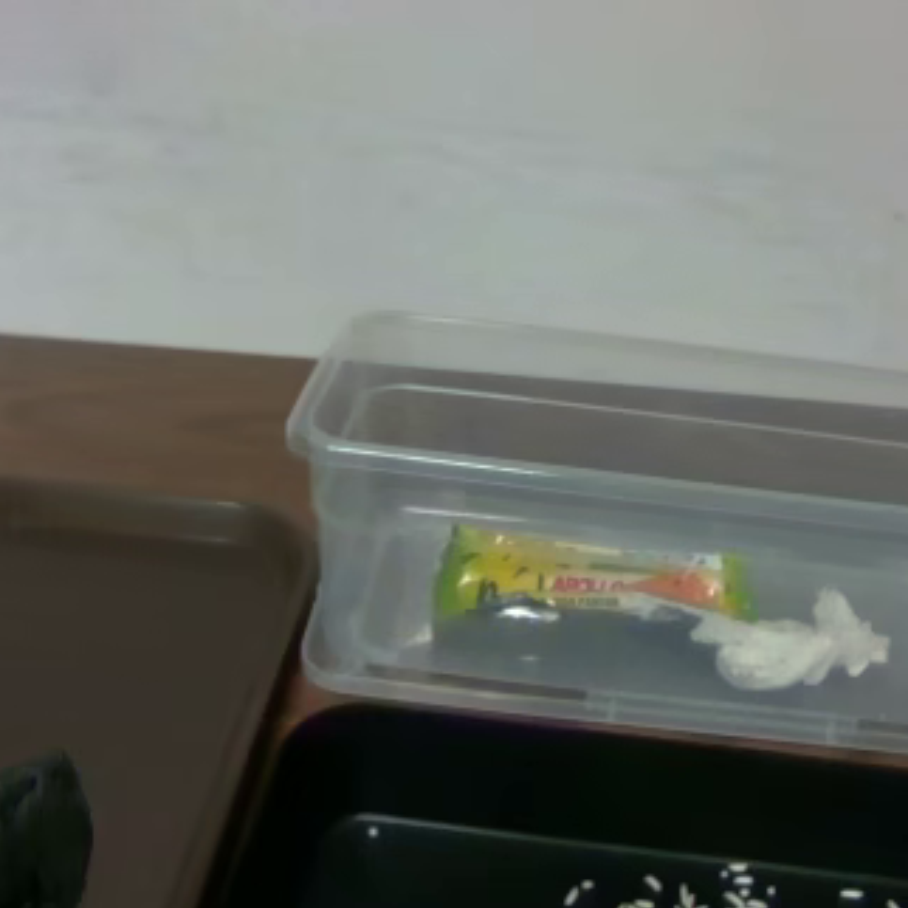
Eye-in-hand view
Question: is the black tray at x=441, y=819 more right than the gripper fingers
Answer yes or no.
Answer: no

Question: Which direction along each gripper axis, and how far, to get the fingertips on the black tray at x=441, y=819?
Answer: 2.8 cm to the left / 14.5 cm down / 15.5 cm forward

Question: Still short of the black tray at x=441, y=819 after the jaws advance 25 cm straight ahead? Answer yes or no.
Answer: no

